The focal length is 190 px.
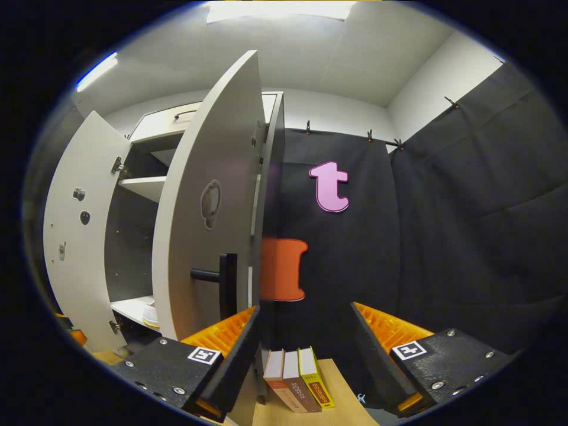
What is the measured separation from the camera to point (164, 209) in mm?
114

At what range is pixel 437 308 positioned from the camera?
43.5 cm

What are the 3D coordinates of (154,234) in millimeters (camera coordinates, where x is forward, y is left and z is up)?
(109, 91, -16)

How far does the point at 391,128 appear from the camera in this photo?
1.40 metres

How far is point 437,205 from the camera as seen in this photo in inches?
22.22

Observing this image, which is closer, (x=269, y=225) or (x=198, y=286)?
(x=198, y=286)

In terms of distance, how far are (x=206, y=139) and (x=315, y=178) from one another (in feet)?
2.39

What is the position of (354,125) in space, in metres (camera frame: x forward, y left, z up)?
(1.406, -0.599, 0.883)

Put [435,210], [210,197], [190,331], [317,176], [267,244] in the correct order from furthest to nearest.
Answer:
[317,176] → [435,210] → [267,244] → [210,197] → [190,331]

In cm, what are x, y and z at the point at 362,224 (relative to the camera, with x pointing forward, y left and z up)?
(76.0, -33.6, -5.6)

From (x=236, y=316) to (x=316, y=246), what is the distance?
2.157ft

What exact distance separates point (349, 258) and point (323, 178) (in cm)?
41.4

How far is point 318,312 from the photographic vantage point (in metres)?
0.68

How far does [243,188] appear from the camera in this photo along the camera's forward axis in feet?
0.99

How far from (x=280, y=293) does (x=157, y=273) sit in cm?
70.0

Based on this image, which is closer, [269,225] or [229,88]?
[229,88]

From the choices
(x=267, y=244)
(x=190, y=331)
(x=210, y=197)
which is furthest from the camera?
(x=267, y=244)

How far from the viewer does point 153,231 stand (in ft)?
2.15

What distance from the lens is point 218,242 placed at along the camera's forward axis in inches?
7.96

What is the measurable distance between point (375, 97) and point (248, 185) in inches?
80.70

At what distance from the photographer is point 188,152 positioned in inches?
4.95

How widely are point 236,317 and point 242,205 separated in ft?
0.69

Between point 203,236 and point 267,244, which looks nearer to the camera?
point 203,236
